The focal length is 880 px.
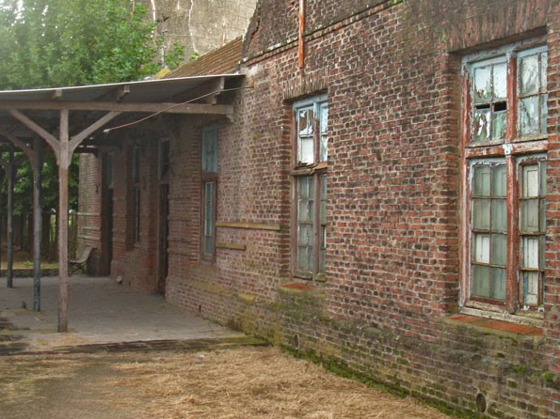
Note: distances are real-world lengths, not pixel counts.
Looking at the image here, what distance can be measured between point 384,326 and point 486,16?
315cm

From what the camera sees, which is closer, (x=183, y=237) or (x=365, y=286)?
(x=365, y=286)

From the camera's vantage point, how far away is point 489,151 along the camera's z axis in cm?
717

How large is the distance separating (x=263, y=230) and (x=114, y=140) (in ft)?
27.4

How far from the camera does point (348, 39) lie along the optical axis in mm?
9291

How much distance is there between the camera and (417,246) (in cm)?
798

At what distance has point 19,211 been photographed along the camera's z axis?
85.8ft

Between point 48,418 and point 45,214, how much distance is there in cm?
2038

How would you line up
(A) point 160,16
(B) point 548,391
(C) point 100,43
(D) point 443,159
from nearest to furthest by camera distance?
(B) point 548,391 → (D) point 443,159 → (C) point 100,43 → (A) point 160,16

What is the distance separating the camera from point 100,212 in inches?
873

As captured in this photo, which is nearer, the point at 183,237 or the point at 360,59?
the point at 360,59

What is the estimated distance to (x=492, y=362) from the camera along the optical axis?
6.83 metres

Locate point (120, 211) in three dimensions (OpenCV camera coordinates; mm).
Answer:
(-3546, 50, 19728)

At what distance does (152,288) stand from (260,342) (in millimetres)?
6525

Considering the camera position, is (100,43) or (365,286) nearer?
(365,286)

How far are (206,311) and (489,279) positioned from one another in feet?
22.6

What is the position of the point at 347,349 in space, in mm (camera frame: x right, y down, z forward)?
(702, 1455, 9109)

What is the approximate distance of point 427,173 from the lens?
7.81 meters

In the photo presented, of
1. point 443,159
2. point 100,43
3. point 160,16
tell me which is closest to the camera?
point 443,159

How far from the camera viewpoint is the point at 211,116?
44.1ft

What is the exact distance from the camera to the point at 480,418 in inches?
274

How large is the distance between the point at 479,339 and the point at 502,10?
2611mm

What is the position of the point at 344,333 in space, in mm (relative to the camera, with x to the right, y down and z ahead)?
(680, 1293, 9200)
